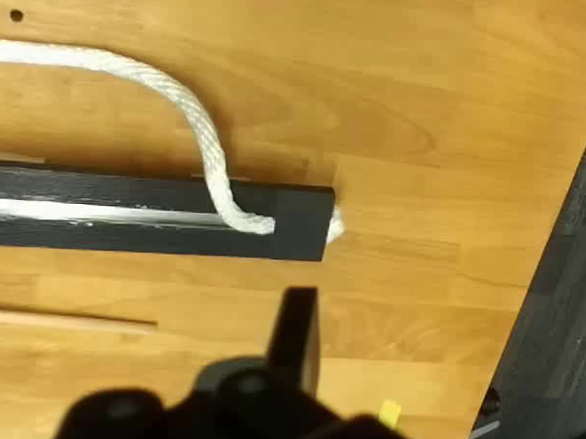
The z-distance from the camera to the point at (383, 201) is 68.1 cm.
The distance between the camera and the point at (501, 184) comes out to 69.3 cm.
The point at (206, 41) and the point at (343, 219) are 20.7 cm apart.
